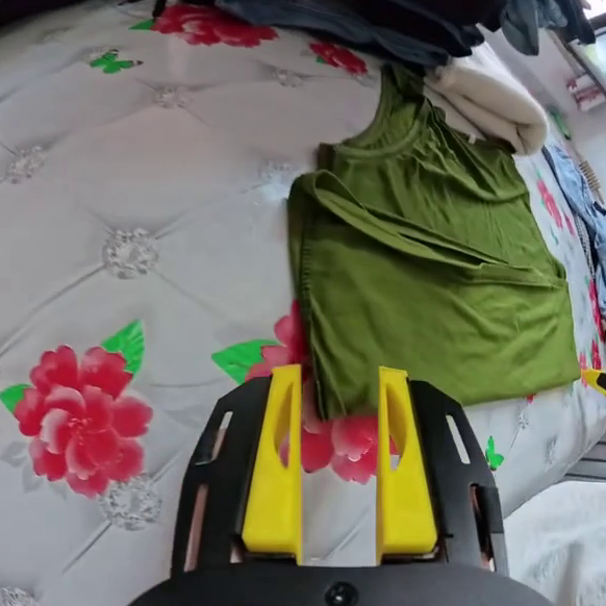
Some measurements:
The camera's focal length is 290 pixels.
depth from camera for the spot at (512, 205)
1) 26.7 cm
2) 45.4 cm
2) 45.4 cm
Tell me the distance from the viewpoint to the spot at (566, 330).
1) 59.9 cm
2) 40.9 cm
2) 40.9 cm
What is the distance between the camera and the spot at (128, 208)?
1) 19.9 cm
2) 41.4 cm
1) 19.9 cm
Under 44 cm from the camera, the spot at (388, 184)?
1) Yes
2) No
1) Yes
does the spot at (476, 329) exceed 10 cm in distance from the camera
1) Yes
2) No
1) Yes
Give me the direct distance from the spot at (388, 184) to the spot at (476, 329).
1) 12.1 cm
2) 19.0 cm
2) 19.0 cm
